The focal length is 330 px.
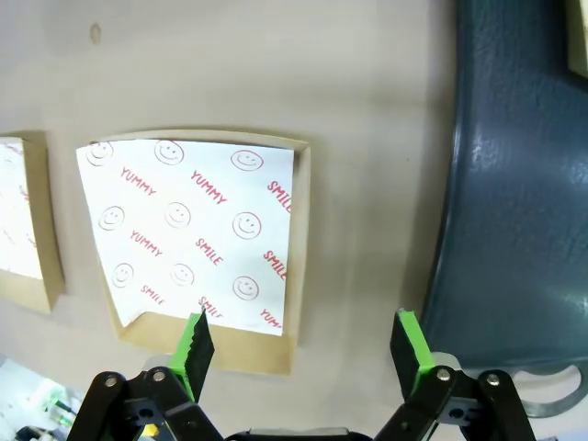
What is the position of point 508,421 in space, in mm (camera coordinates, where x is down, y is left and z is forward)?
(51, -57, 65)

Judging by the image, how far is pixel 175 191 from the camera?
192mm

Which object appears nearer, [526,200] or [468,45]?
[468,45]

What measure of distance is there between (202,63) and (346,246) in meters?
0.138

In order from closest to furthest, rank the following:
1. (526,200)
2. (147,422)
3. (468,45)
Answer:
(147,422) < (468,45) < (526,200)

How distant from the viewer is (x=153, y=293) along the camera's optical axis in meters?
0.225

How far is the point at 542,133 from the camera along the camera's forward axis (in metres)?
0.154

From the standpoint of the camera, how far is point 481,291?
7.47 inches

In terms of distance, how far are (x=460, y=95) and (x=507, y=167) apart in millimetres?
50

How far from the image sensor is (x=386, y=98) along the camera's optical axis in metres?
0.167

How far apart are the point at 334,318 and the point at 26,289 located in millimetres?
274

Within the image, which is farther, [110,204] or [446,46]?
[110,204]

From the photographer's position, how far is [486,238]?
0.179 m

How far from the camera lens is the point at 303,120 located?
0.581 ft

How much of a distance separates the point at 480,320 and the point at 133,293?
0.242 metres

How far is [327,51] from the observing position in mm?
163

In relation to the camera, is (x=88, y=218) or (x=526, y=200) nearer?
(x=526, y=200)

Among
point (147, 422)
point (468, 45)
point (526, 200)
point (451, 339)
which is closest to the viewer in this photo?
point (147, 422)

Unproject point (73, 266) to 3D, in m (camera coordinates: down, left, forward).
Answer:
(0.032, 0.182, 0.231)

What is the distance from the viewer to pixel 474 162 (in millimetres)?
166

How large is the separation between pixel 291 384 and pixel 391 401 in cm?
8.2

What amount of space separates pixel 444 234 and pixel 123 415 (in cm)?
18.1

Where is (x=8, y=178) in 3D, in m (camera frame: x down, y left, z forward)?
(-0.043, 0.252, 0.213)
